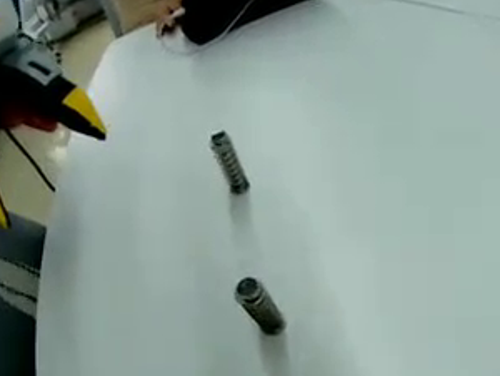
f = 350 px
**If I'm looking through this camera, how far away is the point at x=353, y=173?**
270 mm

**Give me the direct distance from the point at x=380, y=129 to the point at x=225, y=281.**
186 mm

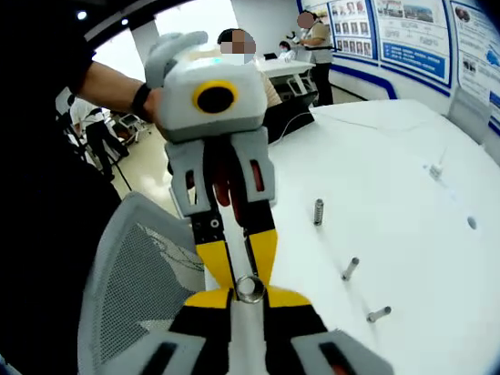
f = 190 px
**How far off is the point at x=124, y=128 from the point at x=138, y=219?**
4059 mm

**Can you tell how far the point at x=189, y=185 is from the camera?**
138 mm

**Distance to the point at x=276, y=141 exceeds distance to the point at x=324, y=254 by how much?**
287 mm

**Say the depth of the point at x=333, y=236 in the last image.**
303 mm

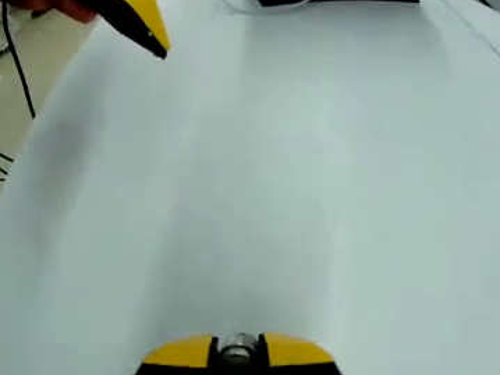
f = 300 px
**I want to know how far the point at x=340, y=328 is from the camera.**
140 mm

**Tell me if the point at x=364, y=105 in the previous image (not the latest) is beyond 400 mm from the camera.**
yes

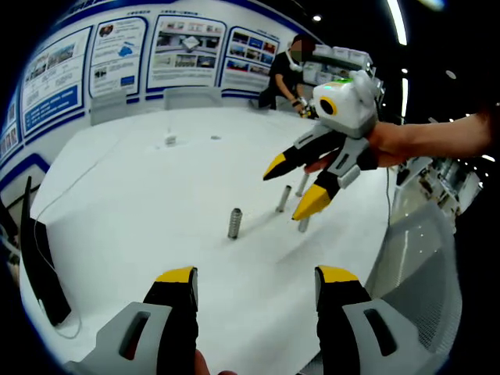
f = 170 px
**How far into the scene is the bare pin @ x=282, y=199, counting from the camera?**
304 mm

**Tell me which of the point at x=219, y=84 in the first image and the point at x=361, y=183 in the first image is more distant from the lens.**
the point at x=219, y=84 in the first image

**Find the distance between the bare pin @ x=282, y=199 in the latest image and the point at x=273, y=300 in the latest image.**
179 mm

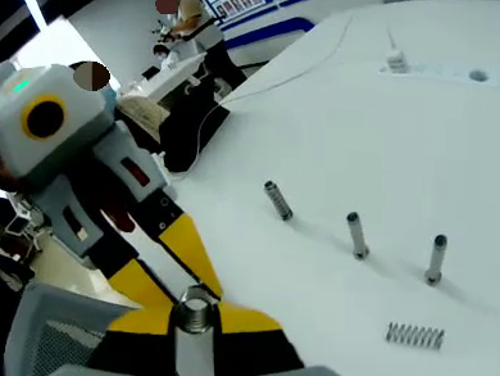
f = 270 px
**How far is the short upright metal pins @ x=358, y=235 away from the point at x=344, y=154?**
170 mm

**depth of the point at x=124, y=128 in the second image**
3250 mm

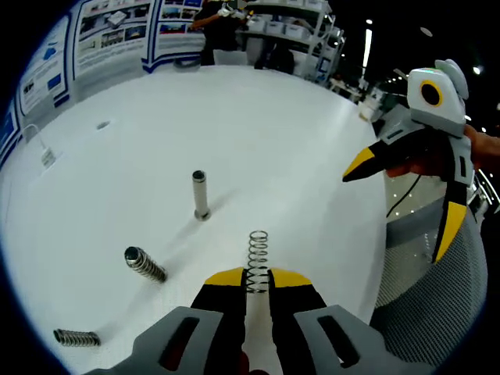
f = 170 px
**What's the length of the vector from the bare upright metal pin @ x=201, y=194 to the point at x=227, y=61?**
1458 mm

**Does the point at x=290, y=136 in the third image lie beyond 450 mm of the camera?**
no

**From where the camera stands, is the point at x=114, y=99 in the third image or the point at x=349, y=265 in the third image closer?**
the point at x=349, y=265 in the third image

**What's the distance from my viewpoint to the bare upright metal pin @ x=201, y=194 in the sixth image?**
138 mm

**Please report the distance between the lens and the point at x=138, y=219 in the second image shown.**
272 mm

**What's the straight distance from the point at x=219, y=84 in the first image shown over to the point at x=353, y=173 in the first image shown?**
213 mm

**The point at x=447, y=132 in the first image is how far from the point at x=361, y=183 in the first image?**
102 mm

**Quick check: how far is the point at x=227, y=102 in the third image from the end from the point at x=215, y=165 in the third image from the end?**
2275 mm

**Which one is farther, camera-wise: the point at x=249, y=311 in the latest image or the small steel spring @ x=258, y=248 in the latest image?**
the small steel spring @ x=258, y=248 in the latest image

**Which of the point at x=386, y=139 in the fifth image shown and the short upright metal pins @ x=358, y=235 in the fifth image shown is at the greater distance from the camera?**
the point at x=386, y=139 in the fifth image shown

